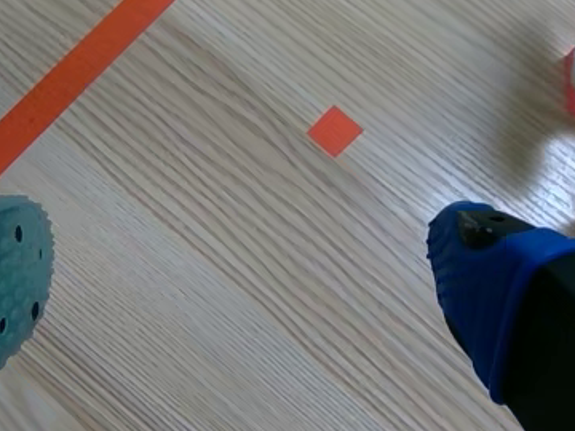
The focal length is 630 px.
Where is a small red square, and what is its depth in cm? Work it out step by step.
Location: (333, 131)
Edge pixels: (320, 146), (348, 118)
Span in the image = √((348 − 320)² + (146 − 118)²) = 40 px
True span ≈ 2.0 cm
Depth = focal length × true span / span in the image = 630 × 2.0 / 40 = 31.5 cm
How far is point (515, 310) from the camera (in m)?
0.10
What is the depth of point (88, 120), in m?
0.31
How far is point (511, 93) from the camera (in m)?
0.32
